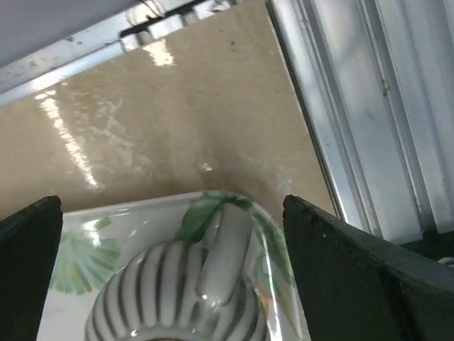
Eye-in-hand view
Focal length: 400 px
Euclidean distance to the mug from fingertips - 5.3 centimeters
estimated depth of the leaf-patterned tray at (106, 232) - 25.2 centimeters
the leaf-patterned tray left/right of gripper - left
